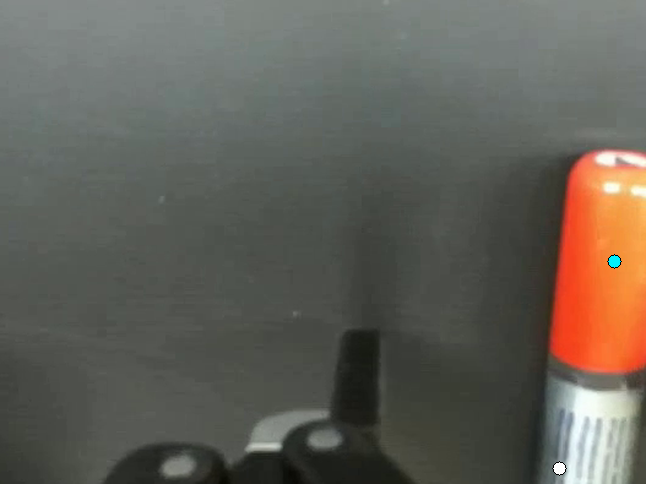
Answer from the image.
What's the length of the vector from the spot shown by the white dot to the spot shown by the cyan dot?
About 0.044 meters.
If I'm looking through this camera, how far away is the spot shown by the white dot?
About 0.166 meters.
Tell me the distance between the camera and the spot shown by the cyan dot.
About 0.149 meters.
